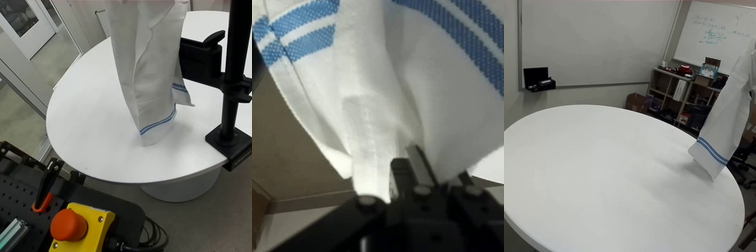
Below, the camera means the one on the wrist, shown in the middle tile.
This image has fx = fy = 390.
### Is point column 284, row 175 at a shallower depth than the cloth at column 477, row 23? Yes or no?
No.

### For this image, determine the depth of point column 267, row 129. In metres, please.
Around 2.069 metres.

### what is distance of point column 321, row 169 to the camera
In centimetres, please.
Around 224.2 centimetres.

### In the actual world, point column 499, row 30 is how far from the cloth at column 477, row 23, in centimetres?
Around 1.0 centimetres.

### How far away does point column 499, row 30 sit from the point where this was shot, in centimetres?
Around 16.9 centimetres.

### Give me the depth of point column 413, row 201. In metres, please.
Around 0.125 metres.

